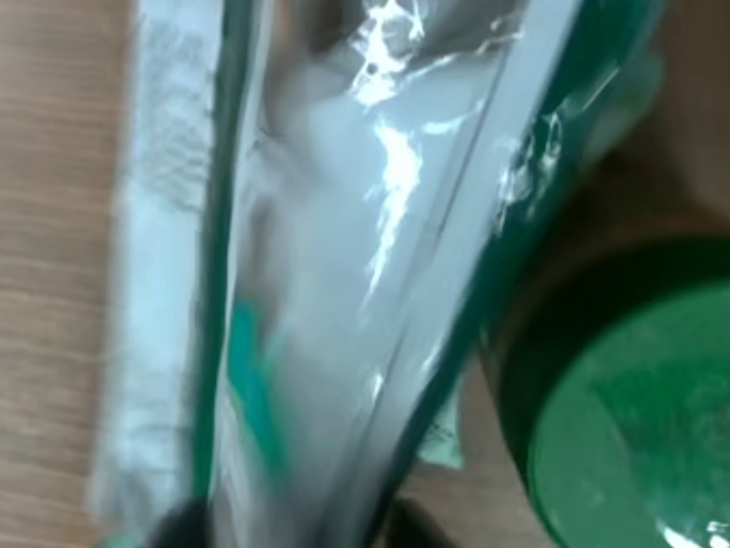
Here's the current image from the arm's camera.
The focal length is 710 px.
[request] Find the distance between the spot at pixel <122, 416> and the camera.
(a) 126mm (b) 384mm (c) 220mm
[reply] (c)
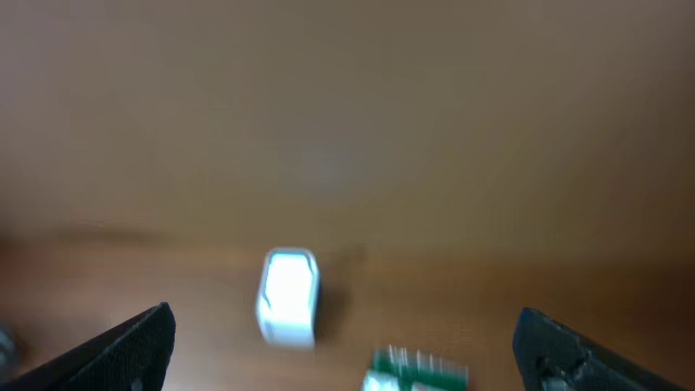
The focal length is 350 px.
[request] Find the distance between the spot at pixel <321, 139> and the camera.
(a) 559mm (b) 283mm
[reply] (a)
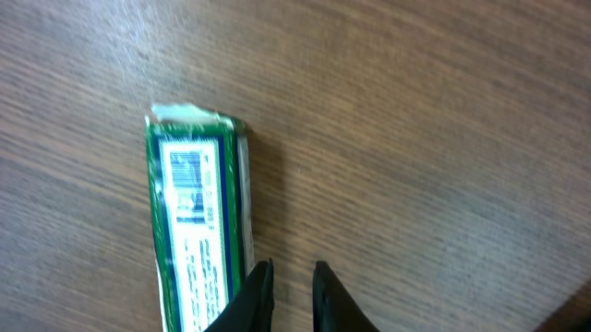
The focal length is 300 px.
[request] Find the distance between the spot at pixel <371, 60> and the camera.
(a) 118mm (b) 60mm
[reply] (a)
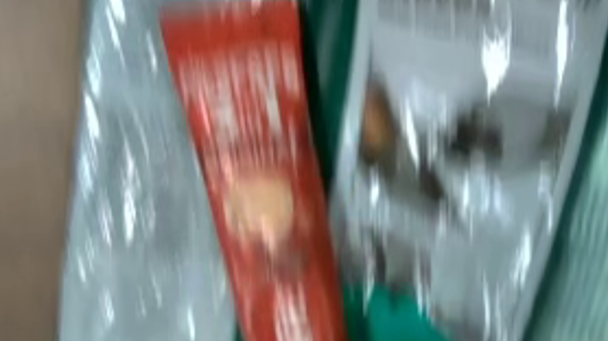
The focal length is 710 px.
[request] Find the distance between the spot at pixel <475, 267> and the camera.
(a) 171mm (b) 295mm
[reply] (a)
